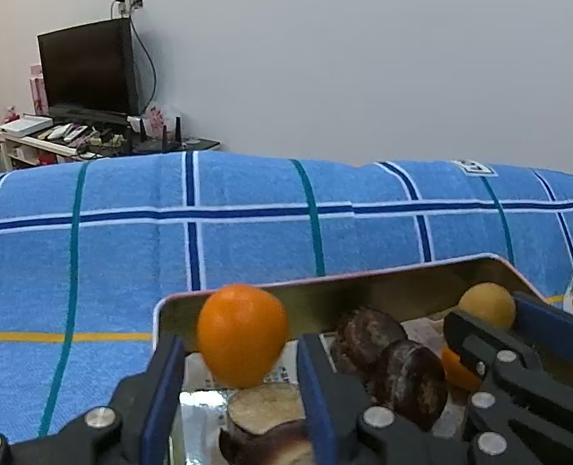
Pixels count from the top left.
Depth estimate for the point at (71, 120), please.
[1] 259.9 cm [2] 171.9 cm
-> [2]
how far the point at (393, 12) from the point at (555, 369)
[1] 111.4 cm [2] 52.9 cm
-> [1]
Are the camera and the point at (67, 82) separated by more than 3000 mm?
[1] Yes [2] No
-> [2]
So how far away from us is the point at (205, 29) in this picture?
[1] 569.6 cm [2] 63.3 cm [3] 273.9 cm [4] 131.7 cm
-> [4]
